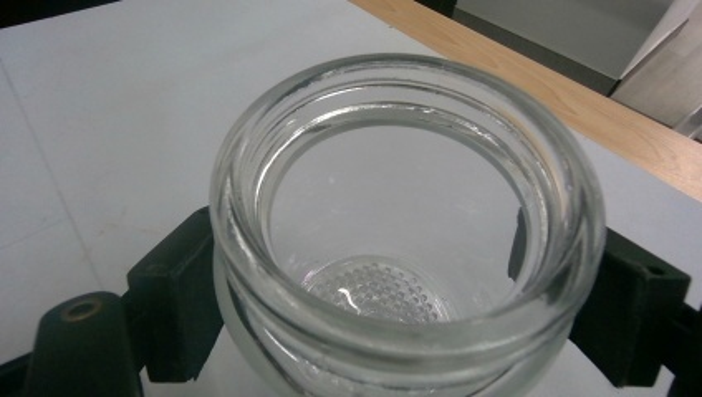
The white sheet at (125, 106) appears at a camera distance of 10 inches.
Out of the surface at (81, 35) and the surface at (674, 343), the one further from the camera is the surface at (81, 35).
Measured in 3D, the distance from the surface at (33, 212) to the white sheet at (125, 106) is 4 inches.
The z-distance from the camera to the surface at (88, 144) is 9 inches.
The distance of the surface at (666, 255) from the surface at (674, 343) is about 7 inches.
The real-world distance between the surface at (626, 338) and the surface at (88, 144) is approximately 11 inches.
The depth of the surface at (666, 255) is 8 inches.
